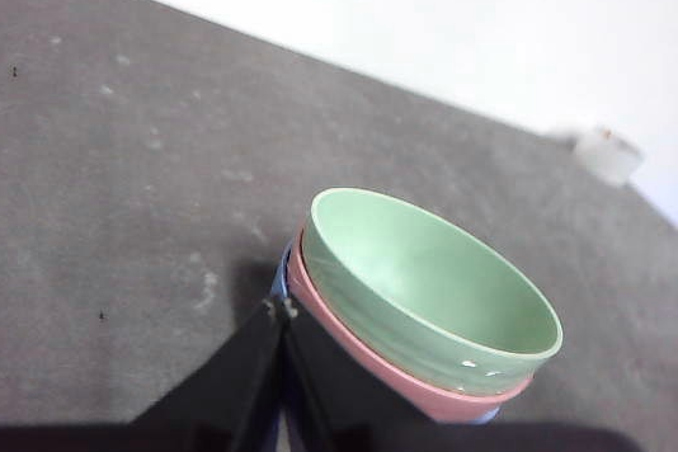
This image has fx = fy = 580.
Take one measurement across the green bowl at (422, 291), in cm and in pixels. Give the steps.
Physical size ≈ 13.6 cm
Edge pixels: (306, 221), (539, 366)
Apparent size = sqrt((539 - 306)^2 + (366 - 221)^2) = 274 px
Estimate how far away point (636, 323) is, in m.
0.645
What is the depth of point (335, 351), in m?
0.100
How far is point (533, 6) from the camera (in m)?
0.930
